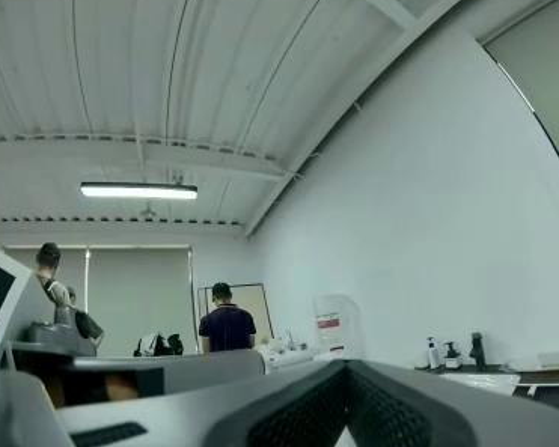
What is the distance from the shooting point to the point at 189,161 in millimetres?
2338

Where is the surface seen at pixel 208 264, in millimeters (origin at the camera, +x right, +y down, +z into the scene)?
(-1235, 682, 3970)

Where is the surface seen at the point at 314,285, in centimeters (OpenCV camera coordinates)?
(33.9, 63.5, 226.0)

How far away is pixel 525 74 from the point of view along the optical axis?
64.0 cm

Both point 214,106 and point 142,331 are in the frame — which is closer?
point 214,106

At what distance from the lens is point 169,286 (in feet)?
12.025

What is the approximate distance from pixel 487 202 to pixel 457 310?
22.81 inches

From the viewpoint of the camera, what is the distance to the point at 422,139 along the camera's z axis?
3.758 ft

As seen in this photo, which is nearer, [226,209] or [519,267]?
[519,267]

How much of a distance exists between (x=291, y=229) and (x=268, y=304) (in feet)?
4.838

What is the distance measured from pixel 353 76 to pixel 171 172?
2214mm

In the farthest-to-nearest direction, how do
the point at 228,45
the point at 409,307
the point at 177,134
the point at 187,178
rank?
1. the point at 187,178
2. the point at 177,134
3. the point at 228,45
4. the point at 409,307

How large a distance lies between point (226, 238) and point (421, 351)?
146.39 inches

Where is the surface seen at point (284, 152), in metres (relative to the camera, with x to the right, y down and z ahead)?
(0.032, -0.801, 2.573)

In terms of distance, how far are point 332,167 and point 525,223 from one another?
164.3 centimetres

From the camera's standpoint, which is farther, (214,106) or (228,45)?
(214,106)

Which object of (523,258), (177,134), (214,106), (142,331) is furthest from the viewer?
(142,331)

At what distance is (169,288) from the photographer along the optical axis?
3655 millimetres

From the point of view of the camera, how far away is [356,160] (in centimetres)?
173.6

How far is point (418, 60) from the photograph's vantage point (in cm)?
117.8

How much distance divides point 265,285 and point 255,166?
6.602 feet

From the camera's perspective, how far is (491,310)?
2.266 feet

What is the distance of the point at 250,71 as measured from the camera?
1638 millimetres
